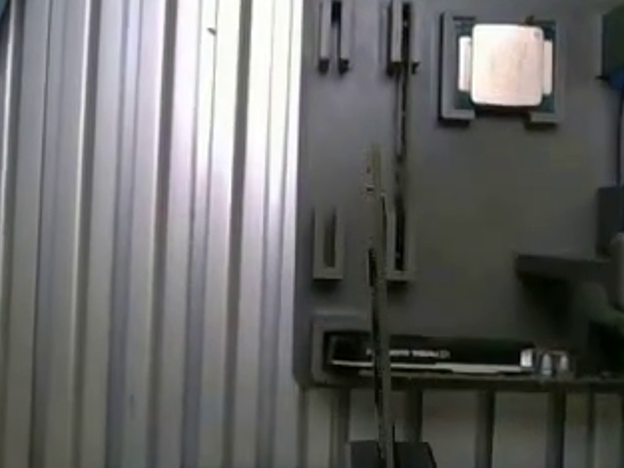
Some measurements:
From the viewpoint of this shot, is the holder located at <489, 237> under 20 cm away? Return a boolean.
false

Is the separation between pixel <617, 371> and the camera under 10 cm? Return a boolean.
false

Estimate the distance from the camera to pixel <529, 46>. Round it.
41 cm

